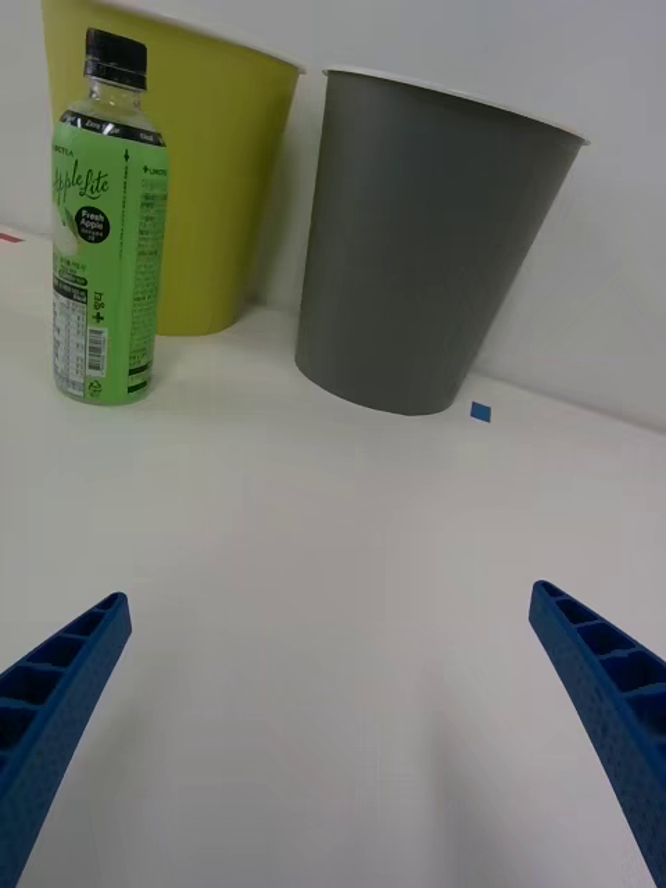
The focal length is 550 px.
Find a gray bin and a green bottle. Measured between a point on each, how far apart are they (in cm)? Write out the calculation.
Gray bin: pixel (416, 226), depth: about 37.8 cm
Green bottle: pixel (110, 176), depth: about 28.7 cm
Gap across the image: about 17.7 cm
Depth gap = 37.8 - 28.7 = 9.1 cm
Straight-line distance = sqrt(gap across the image^2 + depth gap^2) = sqrt(17.7^2 + 9.1^2) = 19.9 cm
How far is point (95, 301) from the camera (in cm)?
32.0
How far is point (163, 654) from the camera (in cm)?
21.7
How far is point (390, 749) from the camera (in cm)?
20.5
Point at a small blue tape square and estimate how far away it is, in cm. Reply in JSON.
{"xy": [477, 411], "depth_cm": 51.2}
